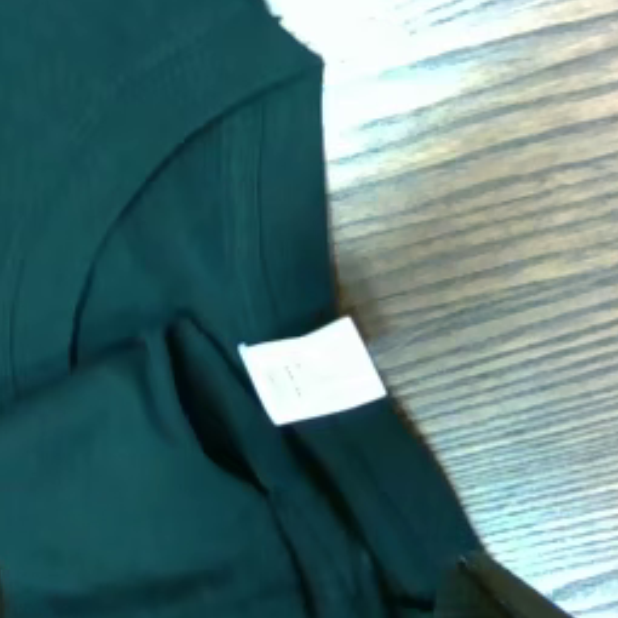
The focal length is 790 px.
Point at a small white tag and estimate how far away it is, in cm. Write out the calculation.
Location: (311, 372)
Edges: (254, 387), (369, 357)
Size in the image = √((369 − 254)² + (387 − 357)²) = 119 px
Actual size ≈ 3.4 cm
Distance from the camera = focal length × actual size / size in the image = 790 × 3.4 / 119 = 22.6 cm
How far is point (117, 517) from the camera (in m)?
0.245
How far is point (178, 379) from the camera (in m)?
0.236
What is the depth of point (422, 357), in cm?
22.9
